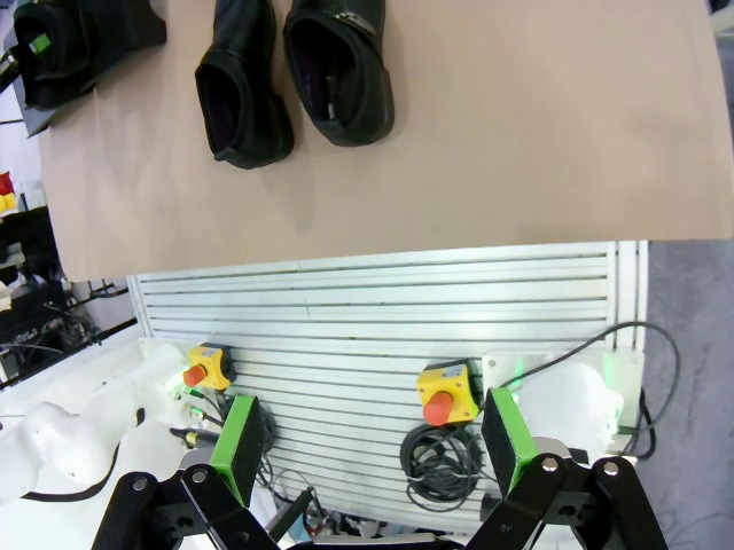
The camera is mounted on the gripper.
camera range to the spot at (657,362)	1.136 meters
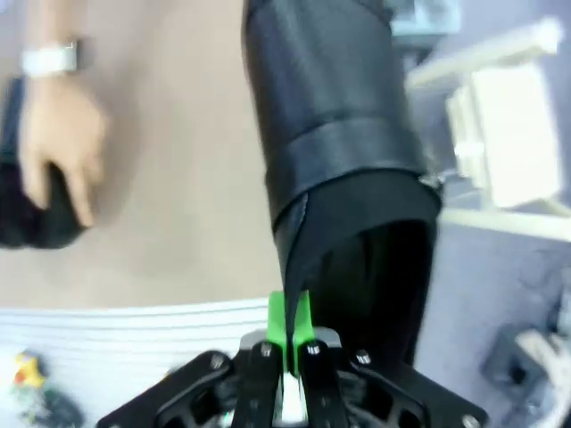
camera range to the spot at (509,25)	1.089 meters
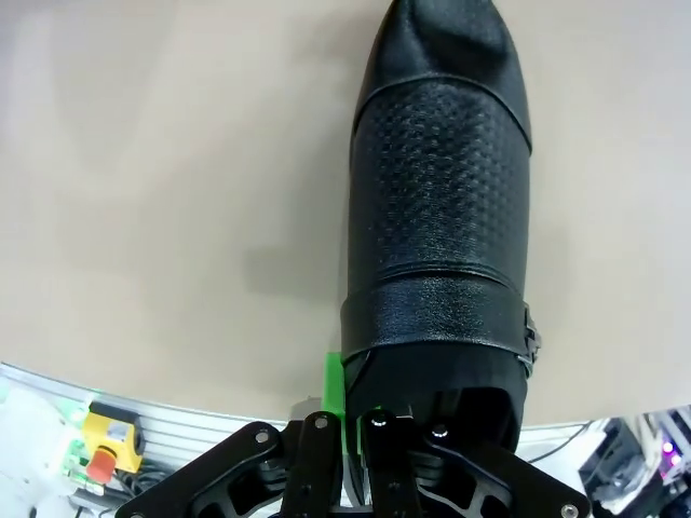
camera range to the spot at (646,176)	0.196 meters
